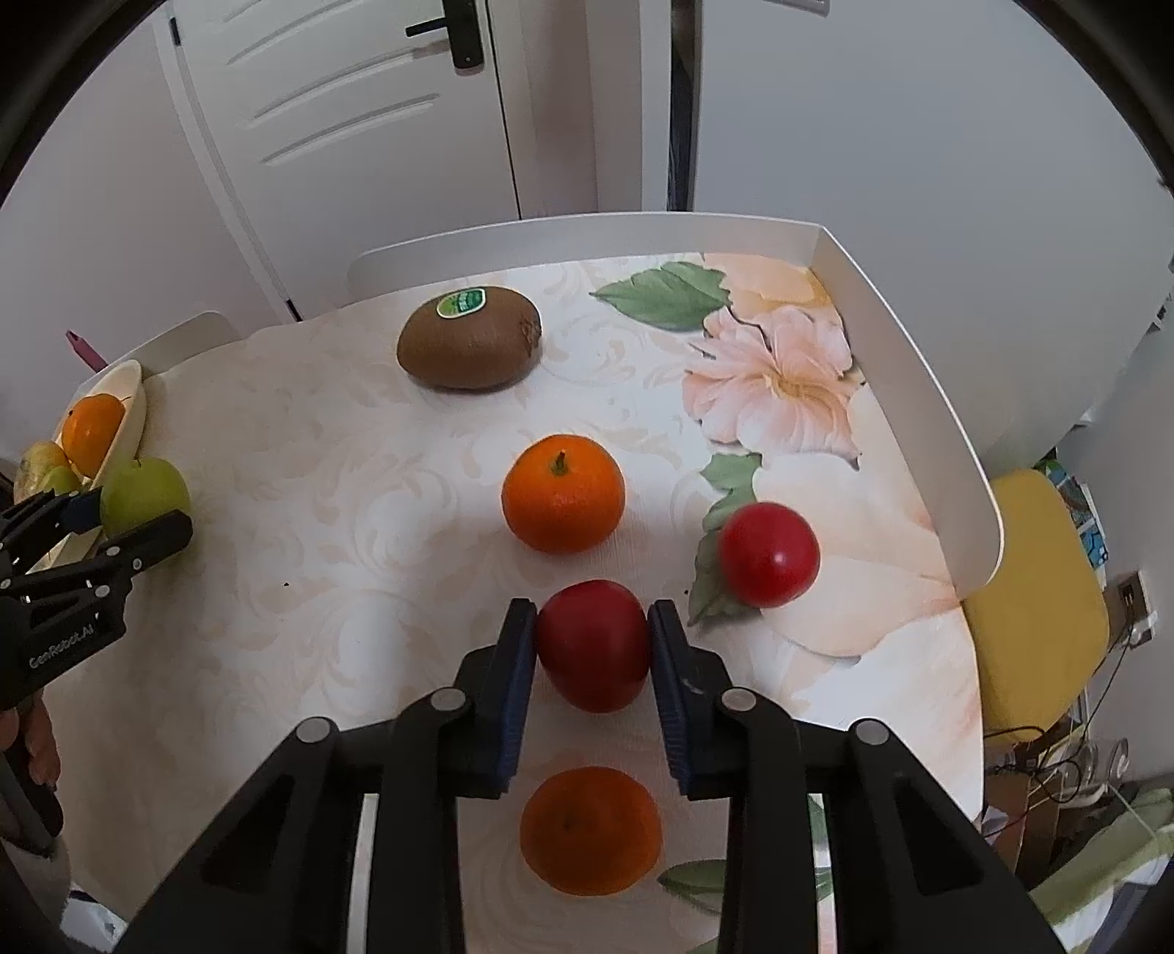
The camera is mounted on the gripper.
Please check if the red plum's width goes beyond 55 mm. Write 1 for yes and 0 for no.
Answer:
0
Which one's nearer, the kiwi or the red tomato?
Answer:
the red tomato
Looking at this photo, what's the depth of the red plum? Roughly is fine.
Answer:
about 107 mm
